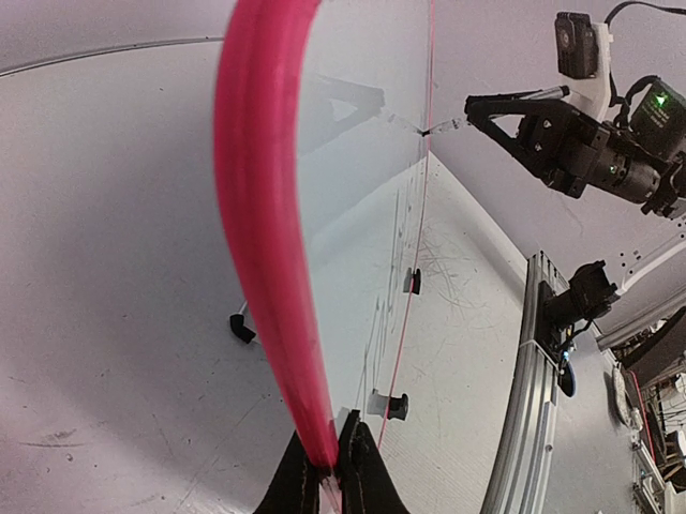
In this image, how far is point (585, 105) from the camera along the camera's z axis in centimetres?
23.0

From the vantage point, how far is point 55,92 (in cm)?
29.3

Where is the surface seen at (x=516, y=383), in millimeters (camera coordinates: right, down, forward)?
(259, 190, 452)

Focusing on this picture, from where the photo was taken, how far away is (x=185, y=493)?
0.190m

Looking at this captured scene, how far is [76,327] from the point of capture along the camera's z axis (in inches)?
8.24

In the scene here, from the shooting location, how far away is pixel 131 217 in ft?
0.922

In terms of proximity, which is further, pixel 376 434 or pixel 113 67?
pixel 113 67

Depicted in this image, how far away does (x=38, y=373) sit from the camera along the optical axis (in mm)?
176

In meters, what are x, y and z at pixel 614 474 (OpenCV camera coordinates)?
(0.556, 0.444, 0.475)

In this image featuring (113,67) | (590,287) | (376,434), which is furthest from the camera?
(590,287)

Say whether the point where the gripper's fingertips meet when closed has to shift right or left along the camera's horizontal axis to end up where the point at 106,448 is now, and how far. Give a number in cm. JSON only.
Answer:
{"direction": "left", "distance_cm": 14.5}

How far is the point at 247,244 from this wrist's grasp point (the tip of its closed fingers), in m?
0.074

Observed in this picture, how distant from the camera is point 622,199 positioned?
1.942ft

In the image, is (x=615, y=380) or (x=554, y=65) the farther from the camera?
(x=615, y=380)

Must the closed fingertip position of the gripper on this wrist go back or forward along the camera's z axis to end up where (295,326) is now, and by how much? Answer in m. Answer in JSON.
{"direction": "back", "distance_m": 0.045}

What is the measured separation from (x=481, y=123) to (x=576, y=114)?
79 millimetres

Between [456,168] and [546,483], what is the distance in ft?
2.029

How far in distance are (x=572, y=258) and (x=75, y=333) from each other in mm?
873

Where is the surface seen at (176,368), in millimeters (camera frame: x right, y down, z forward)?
(-114, 86, 238)

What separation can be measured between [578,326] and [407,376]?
49.7cm

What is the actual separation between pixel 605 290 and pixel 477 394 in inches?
12.29

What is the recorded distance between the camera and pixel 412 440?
0.311 metres

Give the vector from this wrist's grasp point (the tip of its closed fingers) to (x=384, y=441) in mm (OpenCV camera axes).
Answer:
(45, 121, 203)

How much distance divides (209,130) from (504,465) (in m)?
0.526

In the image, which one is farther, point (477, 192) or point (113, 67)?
point (477, 192)

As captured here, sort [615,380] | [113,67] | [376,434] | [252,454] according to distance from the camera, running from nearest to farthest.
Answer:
[252,454], [376,434], [113,67], [615,380]

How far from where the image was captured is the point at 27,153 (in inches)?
9.62
